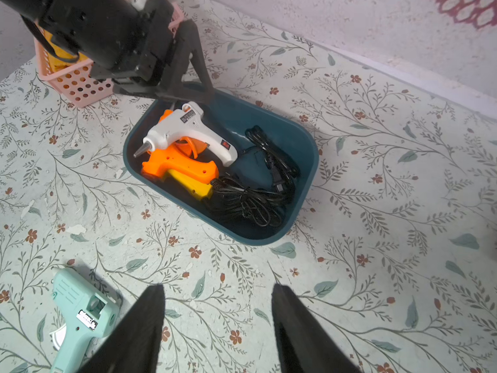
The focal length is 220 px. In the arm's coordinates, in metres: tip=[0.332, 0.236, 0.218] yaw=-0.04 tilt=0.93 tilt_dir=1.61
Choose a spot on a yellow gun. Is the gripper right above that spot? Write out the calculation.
Yellow gun: at (191, 186)
Where the gripper would land: (233, 294)
Error right in the image ~ -0.058 m
Error up in the image ~ 0.131 m
Image right, in the arm's axes = (cos(yaw), sin(yaw)) = (cos(-0.04), sin(-0.04)) = (0.999, -0.040)
Image up, in the arm's axes = (-sin(yaw), cos(yaw)) = (0.040, 0.999)
Move = error right * image right + error up * image up = -0.058 * (0.999, -0.040) + 0.131 * (0.040, 0.999) = (-0.053, 0.133) m
New position = tip + move = (0.332, 0.236) + (-0.053, 0.133) = (0.279, 0.369) m
Distance to move = sqrt((-0.053)**2 + 0.133**2) = 0.143 m
Lined up (within 0.02 m)? 0.143 >= 0.02, so no
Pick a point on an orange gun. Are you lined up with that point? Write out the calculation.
Orange gun: at (178, 166)
Where the gripper would land: (233, 294)
Error right in the image ~ -0.074 m
Error up in the image ~ 0.153 m
Image right, in the arm's axes = (cos(yaw), sin(yaw)) = (cos(-0.04), sin(-0.04)) = (0.999, -0.040)
Image up, in the arm's axes = (-sin(yaw), cos(yaw)) = (0.040, 0.999)
Move = error right * image right + error up * image up = -0.074 * (0.999, -0.040) + 0.153 * (0.040, 0.999) = (-0.068, 0.156) m
New position = tip + move = (0.332, 0.236) + (-0.068, 0.156) = (0.264, 0.392) m
Distance to move = sqrt((-0.068)**2 + 0.156**2) = 0.170 m
Lined up (within 0.02 m)? 0.170 >= 0.02, so no
